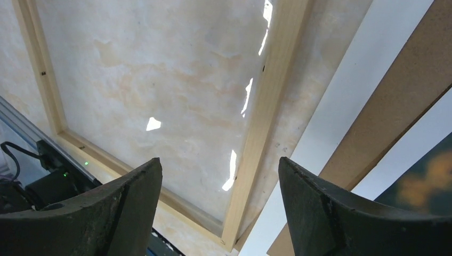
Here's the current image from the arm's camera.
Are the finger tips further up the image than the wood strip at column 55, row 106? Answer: no
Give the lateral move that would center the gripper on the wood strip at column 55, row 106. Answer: left by 26.1 cm
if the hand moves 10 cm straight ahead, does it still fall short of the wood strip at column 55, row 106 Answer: yes
